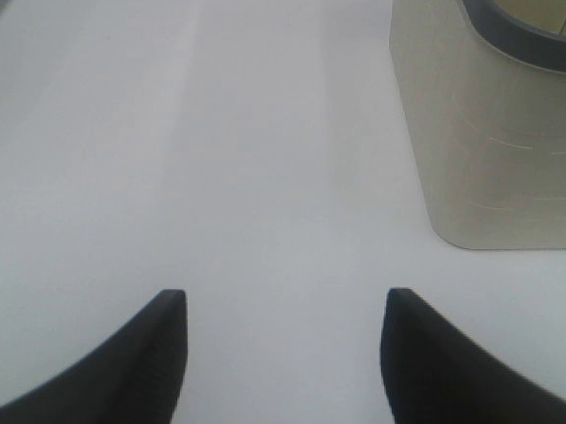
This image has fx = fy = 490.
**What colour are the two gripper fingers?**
The gripper fingers are black.

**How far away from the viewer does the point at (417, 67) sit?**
About 0.449 meters

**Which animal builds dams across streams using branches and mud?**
The beaver

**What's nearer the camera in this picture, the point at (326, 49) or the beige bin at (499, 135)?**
The beige bin at (499, 135)

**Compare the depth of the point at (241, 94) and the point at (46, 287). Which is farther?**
The point at (241, 94)

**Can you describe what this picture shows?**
Two dark gripper fingers reach in from the bottom edge over a plain, pale surface, with part of a rounded container with a dark rim at the upper right.

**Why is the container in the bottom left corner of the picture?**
The container is actually in the upper right corner, not the bottom left.

